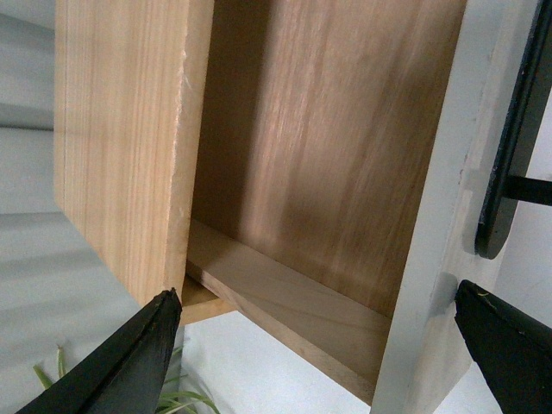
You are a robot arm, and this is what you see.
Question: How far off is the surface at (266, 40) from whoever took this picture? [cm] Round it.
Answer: 21 cm

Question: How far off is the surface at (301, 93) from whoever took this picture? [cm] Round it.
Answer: 20 cm

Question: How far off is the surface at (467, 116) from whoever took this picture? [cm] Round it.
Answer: 8 cm

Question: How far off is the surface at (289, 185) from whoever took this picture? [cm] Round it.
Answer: 21 cm

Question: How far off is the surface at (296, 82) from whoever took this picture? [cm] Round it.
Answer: 20 cm

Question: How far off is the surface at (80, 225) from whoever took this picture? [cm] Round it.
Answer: 27 cm

